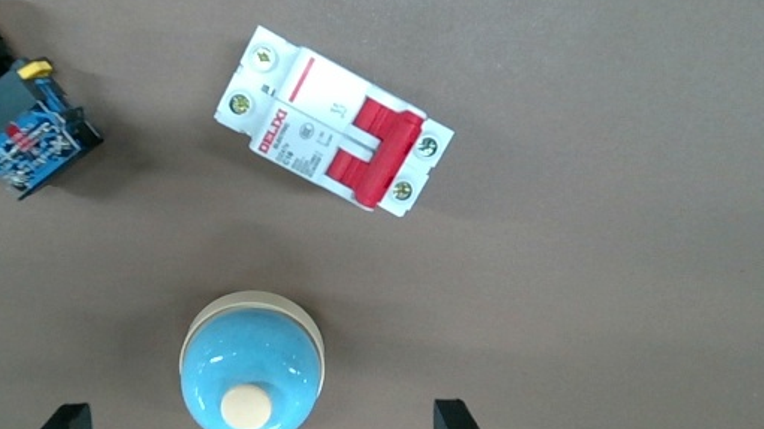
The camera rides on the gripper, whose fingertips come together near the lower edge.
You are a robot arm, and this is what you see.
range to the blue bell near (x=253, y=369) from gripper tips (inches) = 2.6
